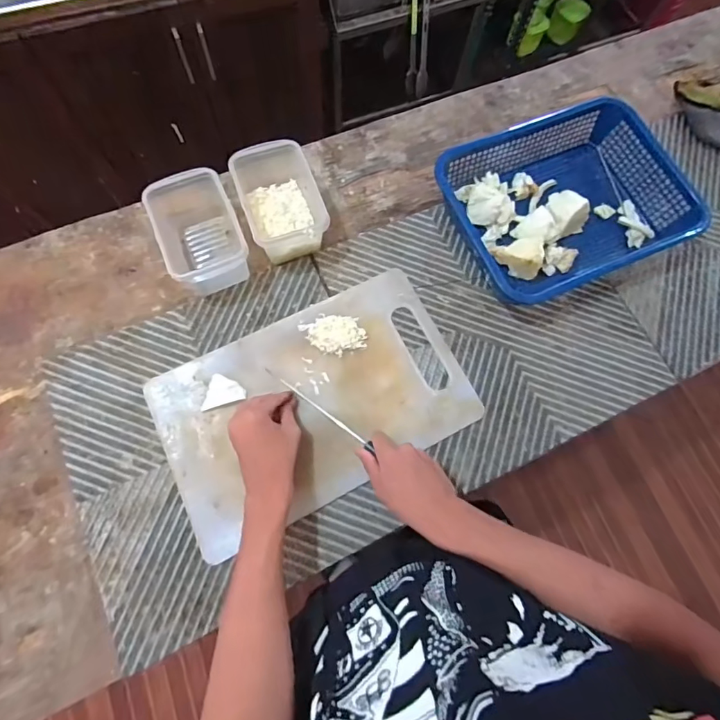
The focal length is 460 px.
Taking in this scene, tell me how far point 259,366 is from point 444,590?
1.132ft

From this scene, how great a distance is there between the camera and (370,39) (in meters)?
1.386

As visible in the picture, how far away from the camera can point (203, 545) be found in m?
0.586

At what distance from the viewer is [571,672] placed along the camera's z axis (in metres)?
0.355

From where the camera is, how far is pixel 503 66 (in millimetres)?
1429

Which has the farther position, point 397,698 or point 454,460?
point 454,460

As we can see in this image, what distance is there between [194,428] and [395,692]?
1.246 feet

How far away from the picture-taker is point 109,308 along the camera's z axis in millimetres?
670

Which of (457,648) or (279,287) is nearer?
(457,648)

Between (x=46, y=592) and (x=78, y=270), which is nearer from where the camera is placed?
(x=46, y=592)

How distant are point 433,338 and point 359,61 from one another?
125.3 centimetres

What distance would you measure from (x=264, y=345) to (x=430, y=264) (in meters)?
0.273

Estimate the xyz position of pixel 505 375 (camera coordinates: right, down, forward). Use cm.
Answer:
(20.5, 1.8, 65.1)

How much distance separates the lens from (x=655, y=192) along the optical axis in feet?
2.211

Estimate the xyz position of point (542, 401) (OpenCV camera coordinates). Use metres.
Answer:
(0.254, 0.054, 0.646)

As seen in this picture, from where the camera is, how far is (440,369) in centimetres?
65.1

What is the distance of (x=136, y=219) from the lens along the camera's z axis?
2.269ft

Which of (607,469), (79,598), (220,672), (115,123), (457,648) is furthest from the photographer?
(607,469)

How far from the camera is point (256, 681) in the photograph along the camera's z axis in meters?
0.420

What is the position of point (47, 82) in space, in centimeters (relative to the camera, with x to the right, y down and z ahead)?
(-76.5, -68.4, 107.5)

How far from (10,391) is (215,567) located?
14.34 inches

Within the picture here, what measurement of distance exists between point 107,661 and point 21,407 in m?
0.330

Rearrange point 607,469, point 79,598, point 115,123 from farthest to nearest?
point 607,469 → point 115,123 → point 79,598
